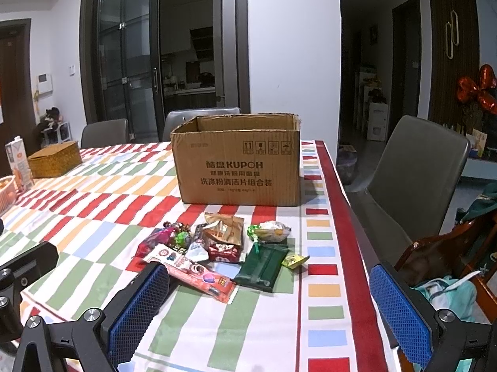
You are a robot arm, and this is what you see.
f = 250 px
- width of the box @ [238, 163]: 0.23 m.
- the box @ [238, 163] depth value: 0.43 m.
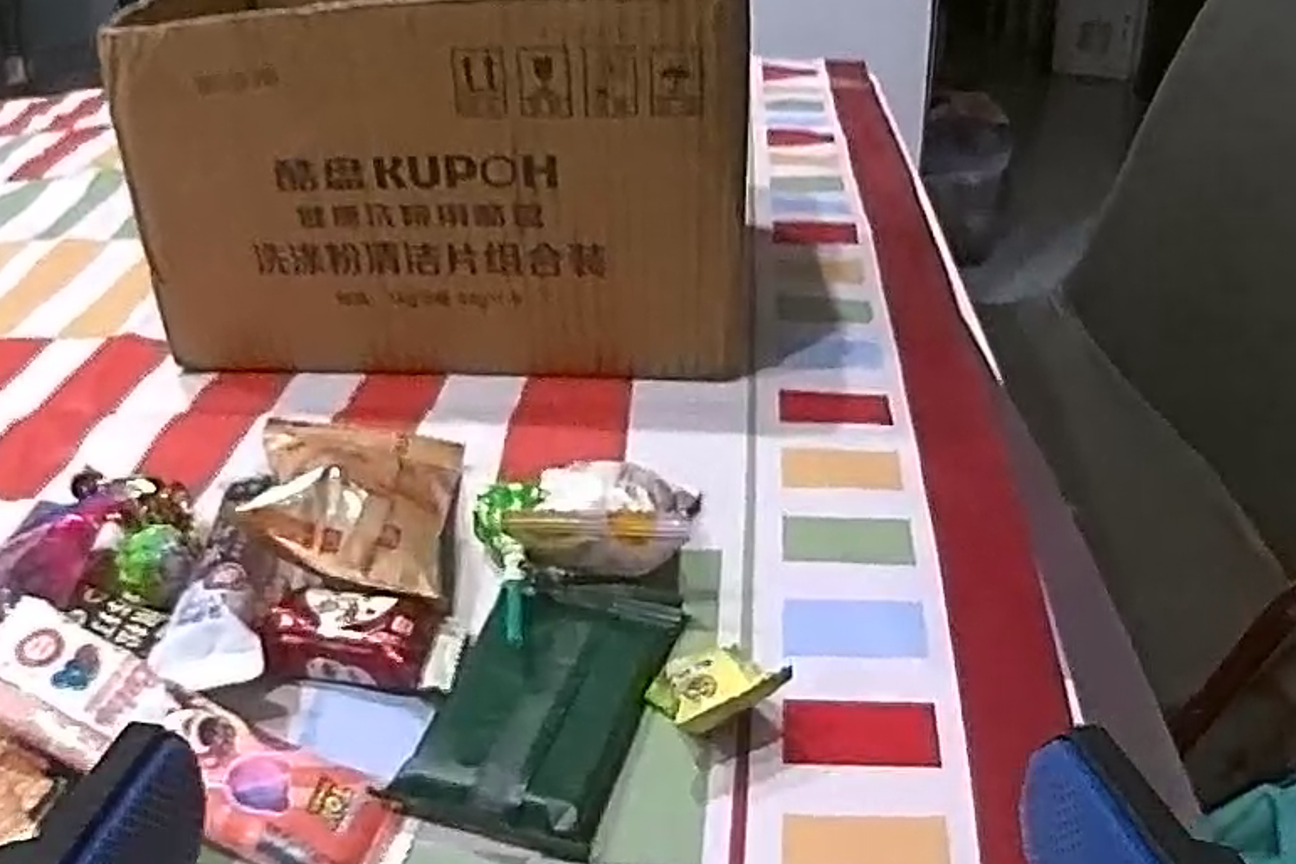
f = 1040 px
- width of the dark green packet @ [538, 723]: 0.05 m.
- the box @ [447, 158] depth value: 0.34 m.
